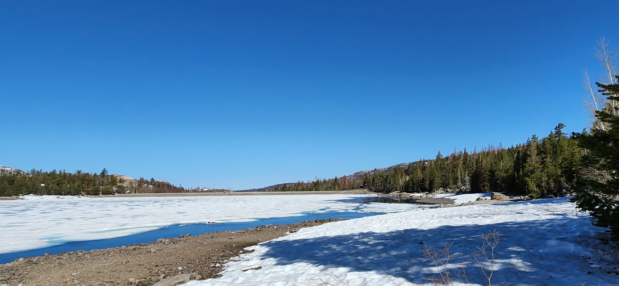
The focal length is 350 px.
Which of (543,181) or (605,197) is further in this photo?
(543,181)

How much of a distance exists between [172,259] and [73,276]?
8.52ft

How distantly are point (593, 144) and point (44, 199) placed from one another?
327 feet

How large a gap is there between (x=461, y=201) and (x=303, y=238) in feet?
140

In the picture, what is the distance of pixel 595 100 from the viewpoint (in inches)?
758

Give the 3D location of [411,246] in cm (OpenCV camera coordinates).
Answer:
(289, 294, 947)

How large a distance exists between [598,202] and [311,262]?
21.6 feet

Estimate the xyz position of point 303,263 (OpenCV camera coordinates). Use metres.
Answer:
(-0.14, 3.21, 8.99)

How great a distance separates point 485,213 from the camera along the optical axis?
47.3 feet

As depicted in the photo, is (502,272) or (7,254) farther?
(7,254)

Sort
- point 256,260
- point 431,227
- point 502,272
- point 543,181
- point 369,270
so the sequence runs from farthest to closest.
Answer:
point 543,181
point 431,227
point 256,260
point 369,270
point 502,272

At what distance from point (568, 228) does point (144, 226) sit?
77.2ft

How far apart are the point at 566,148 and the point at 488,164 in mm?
37847

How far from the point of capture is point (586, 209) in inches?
277

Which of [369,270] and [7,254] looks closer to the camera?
[369,270]

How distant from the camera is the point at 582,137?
6.76 meters

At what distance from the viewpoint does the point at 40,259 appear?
12.0m

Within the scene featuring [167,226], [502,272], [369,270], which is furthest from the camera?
[167,226]

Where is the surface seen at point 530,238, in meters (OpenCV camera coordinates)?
(5.81, 2.52, 8.69)

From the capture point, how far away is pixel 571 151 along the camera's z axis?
3011cm

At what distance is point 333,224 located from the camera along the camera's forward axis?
17.2 metres

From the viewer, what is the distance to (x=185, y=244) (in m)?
14.0

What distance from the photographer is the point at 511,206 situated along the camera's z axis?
16.9 meters
